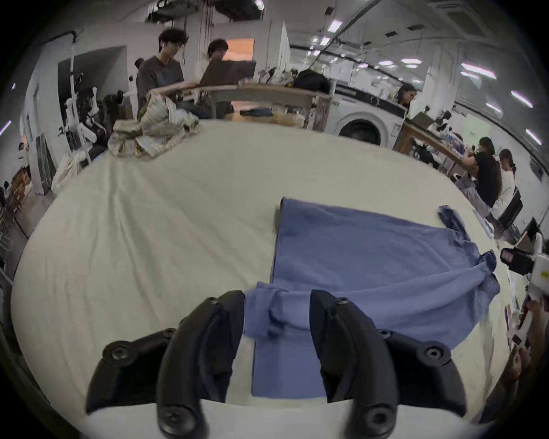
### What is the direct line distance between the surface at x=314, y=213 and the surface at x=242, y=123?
Estimated: 61.0 cm.

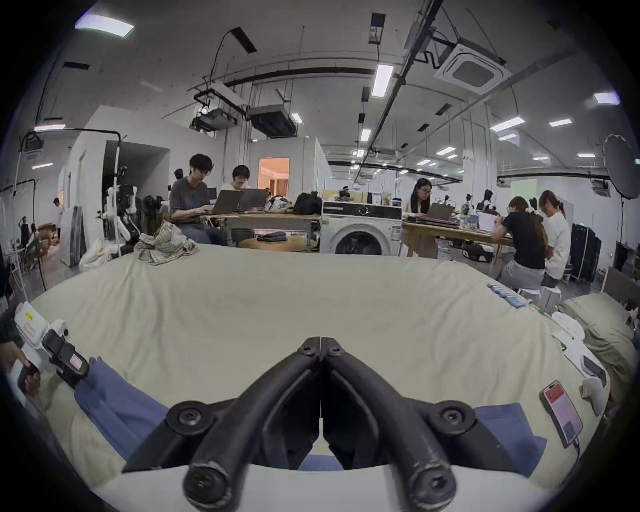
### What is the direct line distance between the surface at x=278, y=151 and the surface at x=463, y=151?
Estimated: 642.2 cm.

